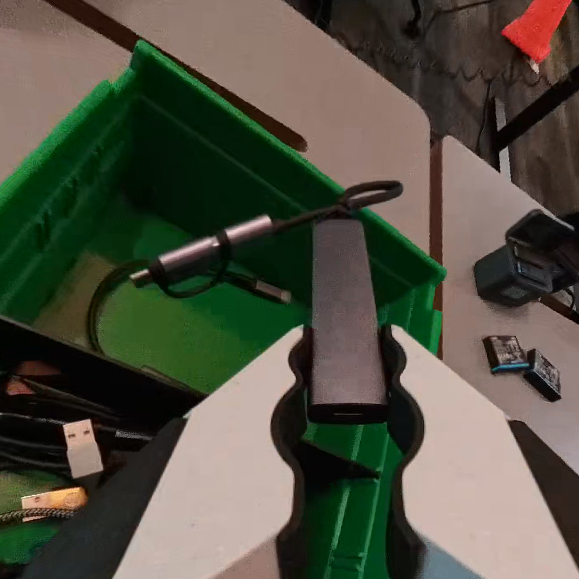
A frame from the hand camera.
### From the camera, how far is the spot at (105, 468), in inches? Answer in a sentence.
The range from the camera to the spot at (105, 468) is 8.6in.

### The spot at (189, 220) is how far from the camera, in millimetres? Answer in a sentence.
In camera coordinates, the spot at (189, 220) has a depth of 327mm.

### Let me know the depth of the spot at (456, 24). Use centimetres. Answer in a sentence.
The z-distance from the camera to the spot at (456, 24) is 254.9cm.

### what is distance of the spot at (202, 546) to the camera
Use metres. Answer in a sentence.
Along the camera's viewing axis, the spot at (202, 546) is 0.064m out.

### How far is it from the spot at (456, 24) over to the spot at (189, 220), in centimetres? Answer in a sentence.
The straight-line distance between the spot at (456, 24) and the spot at (189, 220) is 274.7cm.

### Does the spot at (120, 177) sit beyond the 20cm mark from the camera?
Yes.

